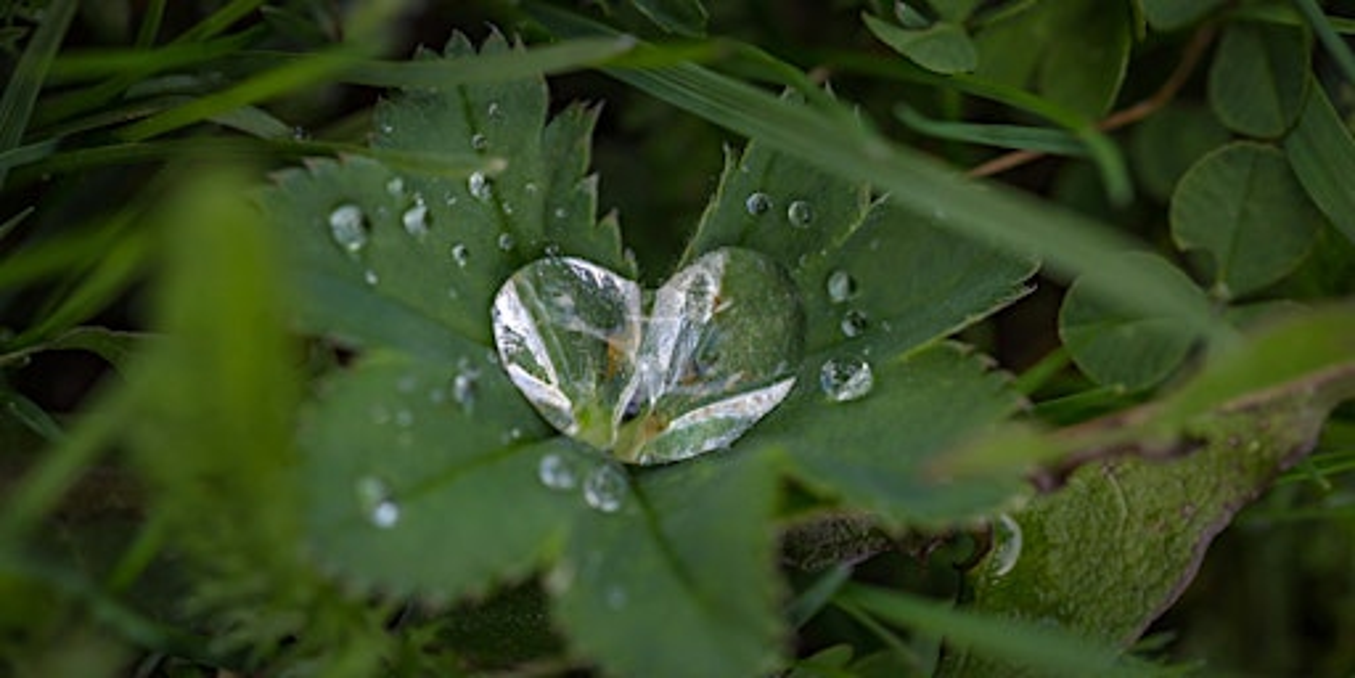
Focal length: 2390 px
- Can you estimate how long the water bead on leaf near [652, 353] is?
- The actual length of the water bead on leaf near [652, 353] is close to 1.5cm.
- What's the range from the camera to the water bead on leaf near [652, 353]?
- Relative to the camera, the water bead on leaf near [652, 353] sits at a depth of 12.0cm.
